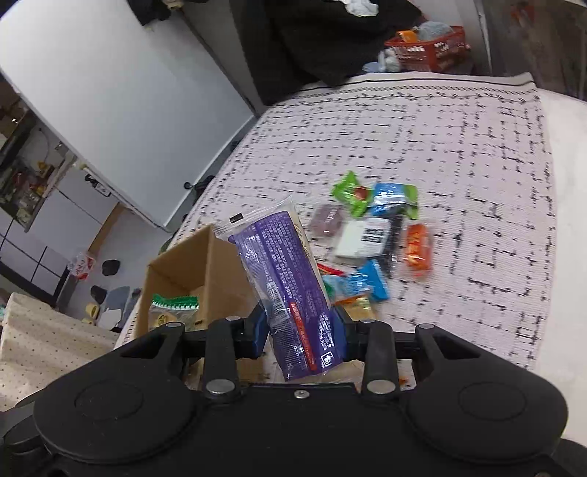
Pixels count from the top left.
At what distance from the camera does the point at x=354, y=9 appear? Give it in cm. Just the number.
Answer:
47.6
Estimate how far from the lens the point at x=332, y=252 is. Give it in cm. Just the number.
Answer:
34.1
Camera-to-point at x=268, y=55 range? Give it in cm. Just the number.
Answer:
51.9
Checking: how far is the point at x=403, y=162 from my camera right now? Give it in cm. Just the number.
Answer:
35.8
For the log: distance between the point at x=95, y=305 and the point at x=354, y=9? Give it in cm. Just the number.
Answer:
211.8
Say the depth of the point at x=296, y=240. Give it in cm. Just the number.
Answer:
15.1
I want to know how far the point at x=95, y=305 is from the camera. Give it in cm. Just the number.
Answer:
148.3
